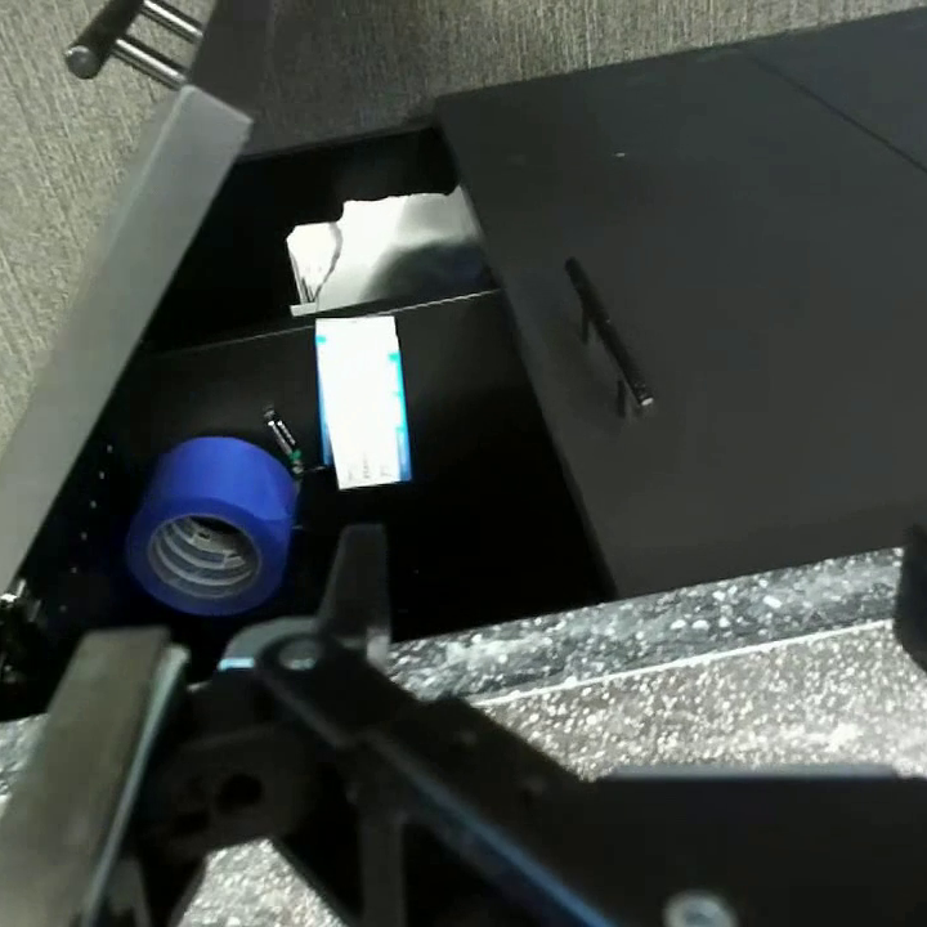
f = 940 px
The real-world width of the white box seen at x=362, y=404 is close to six centimetres.
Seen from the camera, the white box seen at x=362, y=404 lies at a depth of sixty-six centimetres.
